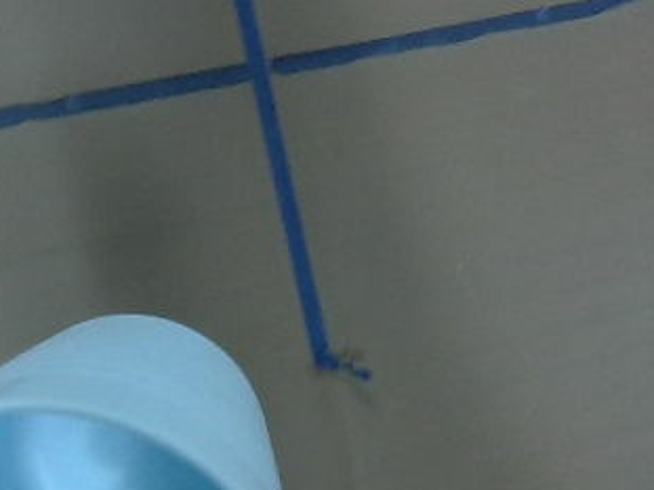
* **depth to pixel (505, 17) (m):** 0.554
* **range to pixel (345, 287) (m):** 0.510
* **sensor-to-pixel (404, 430) distance (m):** 0.511
* **lens-to-pixel (316, 110) distance (m):** 0.515
* **pixel (505, 17) / pixel (154, 396) distance (m):** 0.432
